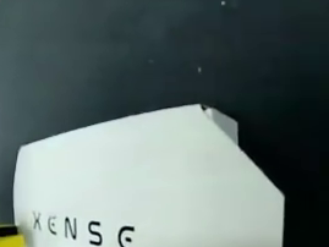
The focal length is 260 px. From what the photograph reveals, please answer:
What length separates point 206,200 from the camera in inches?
4.11

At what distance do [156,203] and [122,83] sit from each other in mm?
121

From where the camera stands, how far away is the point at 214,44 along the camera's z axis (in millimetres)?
168

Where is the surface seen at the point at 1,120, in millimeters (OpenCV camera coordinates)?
(-270, -24, 367)

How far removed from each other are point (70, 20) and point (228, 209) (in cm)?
28.4

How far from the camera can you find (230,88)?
15.7cm

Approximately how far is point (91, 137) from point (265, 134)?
10.3cm

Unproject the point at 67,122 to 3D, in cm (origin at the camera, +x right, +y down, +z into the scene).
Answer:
(-9.7, -0.5, 24.7)

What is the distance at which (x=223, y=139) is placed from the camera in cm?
11.0

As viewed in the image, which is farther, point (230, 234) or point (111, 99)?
point (111, 99)

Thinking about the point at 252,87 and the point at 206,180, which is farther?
the point at 252,87

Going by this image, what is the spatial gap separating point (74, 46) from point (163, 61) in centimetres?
12.9

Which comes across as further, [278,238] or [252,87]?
[252,87]

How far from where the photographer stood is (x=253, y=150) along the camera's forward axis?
0.465 feet

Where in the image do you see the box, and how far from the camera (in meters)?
(144, 207), 0.120 meters

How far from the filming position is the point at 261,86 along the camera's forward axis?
14.6cm

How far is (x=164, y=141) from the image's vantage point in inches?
4.89

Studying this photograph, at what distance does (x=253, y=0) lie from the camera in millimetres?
158
